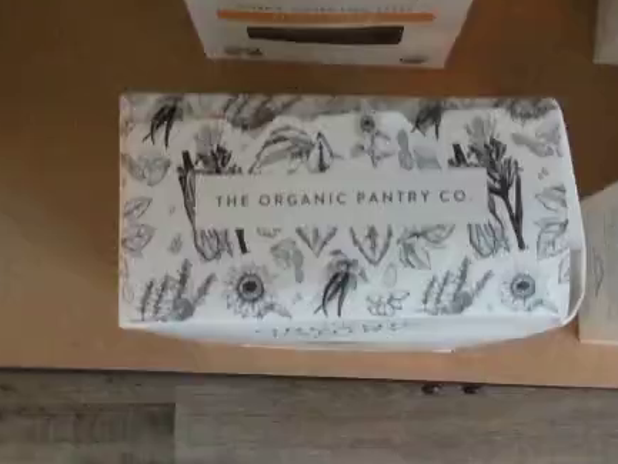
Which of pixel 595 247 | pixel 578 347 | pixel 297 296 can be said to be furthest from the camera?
pixel 578 347

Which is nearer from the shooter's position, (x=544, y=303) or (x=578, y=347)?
(x=544, y=303)

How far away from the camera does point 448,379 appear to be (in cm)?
41.0

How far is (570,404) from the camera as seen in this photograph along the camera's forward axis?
47.5 cm

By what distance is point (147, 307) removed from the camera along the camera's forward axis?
8.92 inches

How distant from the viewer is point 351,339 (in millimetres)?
275

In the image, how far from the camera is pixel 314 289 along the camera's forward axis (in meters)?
0.226

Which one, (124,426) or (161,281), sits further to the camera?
(124,426)

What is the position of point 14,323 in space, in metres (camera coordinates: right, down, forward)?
(-0.139, 0.043, 0.405)

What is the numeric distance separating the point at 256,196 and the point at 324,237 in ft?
0.070

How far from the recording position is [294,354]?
1.321ft

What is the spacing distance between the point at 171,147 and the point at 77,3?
23.5 centimetres

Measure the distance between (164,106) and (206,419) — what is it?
0.900 ft

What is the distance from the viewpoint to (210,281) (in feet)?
0.743

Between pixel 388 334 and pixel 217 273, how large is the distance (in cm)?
6.9

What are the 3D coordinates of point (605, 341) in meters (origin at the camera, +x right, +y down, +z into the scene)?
(0.127, 0.047, 0.374)

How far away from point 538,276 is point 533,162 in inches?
1.16

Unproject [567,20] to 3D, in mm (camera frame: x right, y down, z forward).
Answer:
(129, -106, 435)

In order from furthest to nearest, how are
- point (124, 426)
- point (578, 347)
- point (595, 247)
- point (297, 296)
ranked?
point (124, 426)
point (578, 347)
point (595, 247)
point (297, 296)

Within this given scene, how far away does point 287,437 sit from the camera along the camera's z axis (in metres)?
0.470

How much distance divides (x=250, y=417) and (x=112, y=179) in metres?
0.153

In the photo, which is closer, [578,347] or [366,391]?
[578,347]

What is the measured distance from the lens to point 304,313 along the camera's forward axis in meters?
0.227
